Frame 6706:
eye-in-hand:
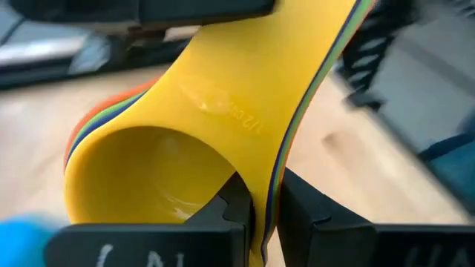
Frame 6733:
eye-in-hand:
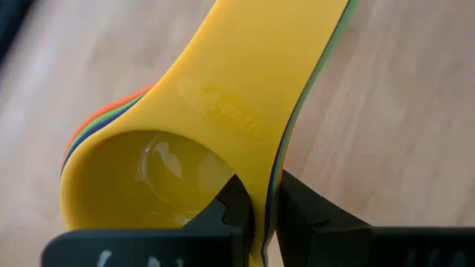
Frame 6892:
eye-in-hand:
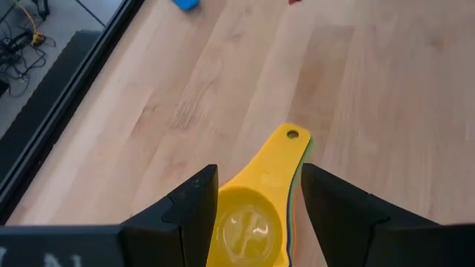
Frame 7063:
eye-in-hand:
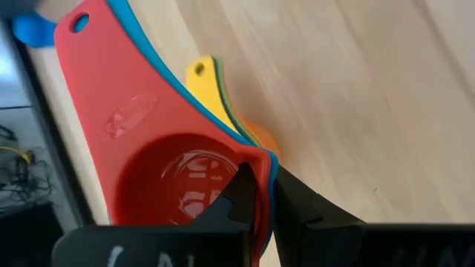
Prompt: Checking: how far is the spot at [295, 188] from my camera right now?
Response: approximately 8 cm

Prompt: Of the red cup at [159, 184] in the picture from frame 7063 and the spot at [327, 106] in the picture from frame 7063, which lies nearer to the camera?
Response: the red cup at [159, 184] in the picture from frame 7063

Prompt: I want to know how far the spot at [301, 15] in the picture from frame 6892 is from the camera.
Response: approximately 32 cm

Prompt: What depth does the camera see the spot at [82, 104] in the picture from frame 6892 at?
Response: approximately 35 cm

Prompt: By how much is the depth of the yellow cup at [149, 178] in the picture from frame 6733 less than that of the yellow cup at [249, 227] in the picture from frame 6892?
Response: 8 cm

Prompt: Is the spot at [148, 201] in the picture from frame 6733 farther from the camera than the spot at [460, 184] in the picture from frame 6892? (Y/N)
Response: N

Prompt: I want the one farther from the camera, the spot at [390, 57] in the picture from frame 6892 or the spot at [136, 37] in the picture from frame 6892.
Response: the spot at [136, 37] in the picture from frame 6892

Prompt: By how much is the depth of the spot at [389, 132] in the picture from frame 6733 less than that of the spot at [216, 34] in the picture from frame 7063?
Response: 10 cm

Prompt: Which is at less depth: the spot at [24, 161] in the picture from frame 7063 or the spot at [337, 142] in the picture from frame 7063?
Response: the spot at [337, 142] in the picture from frame 7063

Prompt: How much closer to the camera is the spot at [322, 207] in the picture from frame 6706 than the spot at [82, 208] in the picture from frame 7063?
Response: 32 cm

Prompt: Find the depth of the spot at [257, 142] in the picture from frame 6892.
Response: approximately 26 cm

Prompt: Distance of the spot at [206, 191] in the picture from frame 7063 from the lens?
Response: approximately 11 cm

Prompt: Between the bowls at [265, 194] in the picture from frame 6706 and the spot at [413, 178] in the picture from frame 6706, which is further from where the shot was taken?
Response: the spot at [413, 178] in the picture from frame 6706

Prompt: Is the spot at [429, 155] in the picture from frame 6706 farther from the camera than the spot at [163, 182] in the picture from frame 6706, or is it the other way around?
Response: the spot at [429, 155] in the picture from frame 6706

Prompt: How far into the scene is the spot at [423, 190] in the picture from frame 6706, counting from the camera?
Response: approximately 27 cm

